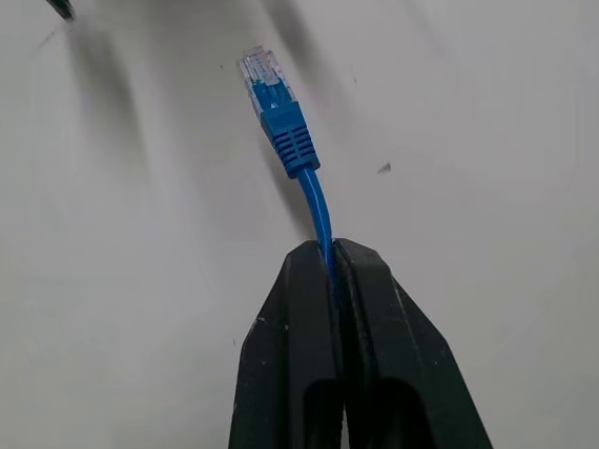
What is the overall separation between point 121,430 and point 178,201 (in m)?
0.074

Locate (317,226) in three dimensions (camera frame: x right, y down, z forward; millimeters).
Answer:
(5, 0, 107)

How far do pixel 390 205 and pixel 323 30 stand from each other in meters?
0.092

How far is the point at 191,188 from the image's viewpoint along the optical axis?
0.493 feet

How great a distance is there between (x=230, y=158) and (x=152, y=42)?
0.229ft

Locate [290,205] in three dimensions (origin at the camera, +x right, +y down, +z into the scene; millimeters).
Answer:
(-3, -7, 151)

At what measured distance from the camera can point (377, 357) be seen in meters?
0.061

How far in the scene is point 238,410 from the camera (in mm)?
59

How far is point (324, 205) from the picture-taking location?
0.365 feet

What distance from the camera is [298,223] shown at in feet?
0.486

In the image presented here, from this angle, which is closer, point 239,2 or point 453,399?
point 453,399

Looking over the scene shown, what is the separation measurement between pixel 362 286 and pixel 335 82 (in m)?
0.127

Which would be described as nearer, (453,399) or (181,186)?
(453,399)

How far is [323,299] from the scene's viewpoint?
7.1cm

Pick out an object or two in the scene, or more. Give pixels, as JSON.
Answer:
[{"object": "blue ethernet cable", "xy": [311, 190]}]

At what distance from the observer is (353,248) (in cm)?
9.0

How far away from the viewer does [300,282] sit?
75 mm

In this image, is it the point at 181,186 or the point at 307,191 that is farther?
the point at 181,186
